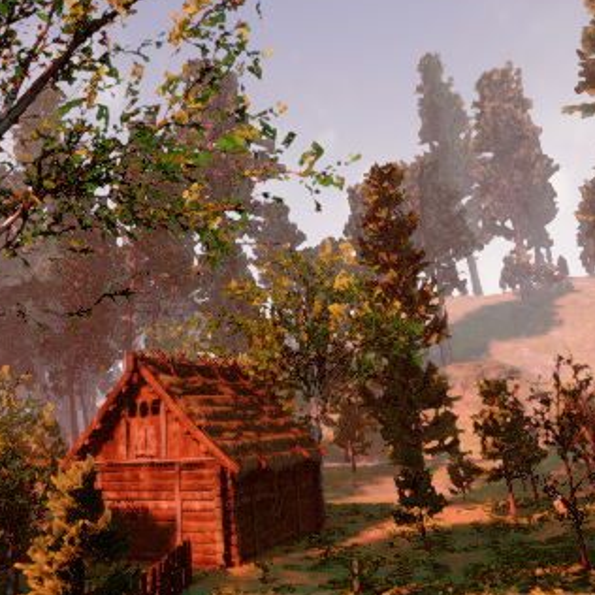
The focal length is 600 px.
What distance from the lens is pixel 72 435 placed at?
67420 mm

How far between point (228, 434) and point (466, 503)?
54.1ft

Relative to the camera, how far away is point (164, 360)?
83.7 ft

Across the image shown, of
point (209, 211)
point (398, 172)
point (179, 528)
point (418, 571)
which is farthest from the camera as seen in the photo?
point (398, 172)

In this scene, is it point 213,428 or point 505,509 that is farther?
point 505,509

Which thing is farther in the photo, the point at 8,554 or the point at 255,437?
the point at 255,437

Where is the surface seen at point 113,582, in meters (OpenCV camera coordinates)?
(-2.93, 4.48, 9.41)

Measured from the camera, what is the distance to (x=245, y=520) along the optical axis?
23.0 meters

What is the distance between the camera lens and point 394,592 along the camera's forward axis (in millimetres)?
17417

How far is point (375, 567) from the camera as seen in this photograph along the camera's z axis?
20234mm

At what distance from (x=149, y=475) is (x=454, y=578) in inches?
459

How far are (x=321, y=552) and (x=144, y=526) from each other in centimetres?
688

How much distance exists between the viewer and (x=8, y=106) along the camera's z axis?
501 inches

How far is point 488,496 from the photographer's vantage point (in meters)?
45.9

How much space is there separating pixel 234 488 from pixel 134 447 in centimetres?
507

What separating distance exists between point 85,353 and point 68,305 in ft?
19.9

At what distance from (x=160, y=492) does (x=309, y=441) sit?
851 centimetres

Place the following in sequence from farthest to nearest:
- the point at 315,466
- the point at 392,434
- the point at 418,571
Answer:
1. the point at 392,434
2. the point at 315,466
3. the point at 418,571

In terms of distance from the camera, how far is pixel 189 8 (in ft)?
29.8

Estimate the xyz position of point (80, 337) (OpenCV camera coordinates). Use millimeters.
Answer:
(-25956, 4753, 69262)

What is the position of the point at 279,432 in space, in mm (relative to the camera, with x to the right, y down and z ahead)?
(-975, 6162, 28010)

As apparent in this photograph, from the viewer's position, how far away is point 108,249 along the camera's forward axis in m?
74.4

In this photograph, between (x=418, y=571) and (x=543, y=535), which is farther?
(x=543, y=535)
